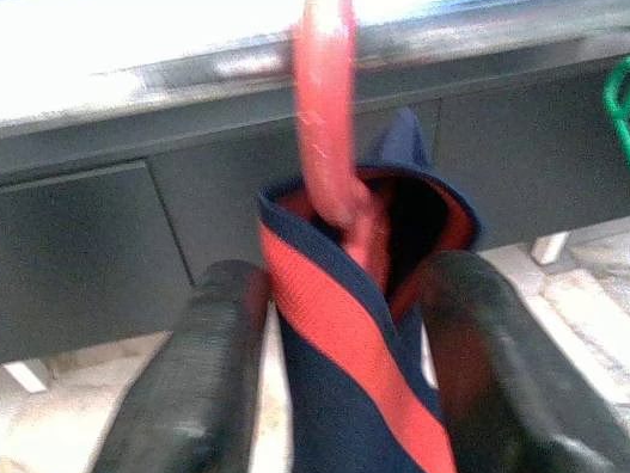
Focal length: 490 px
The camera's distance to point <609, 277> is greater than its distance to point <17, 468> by 22.1 centimeters.
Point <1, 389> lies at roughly 93.9 centimeters from the camera.
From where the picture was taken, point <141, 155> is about 54.3 centimeters away.
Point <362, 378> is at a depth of 9.5 centimeters.
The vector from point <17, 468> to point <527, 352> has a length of 102.8 centimeters.
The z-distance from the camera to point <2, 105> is 7.2 centimeters.
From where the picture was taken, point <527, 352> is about 6.2 centimeters away.
